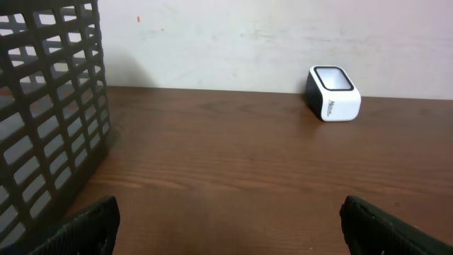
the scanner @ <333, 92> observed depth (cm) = 46.2
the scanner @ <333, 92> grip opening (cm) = 11.7
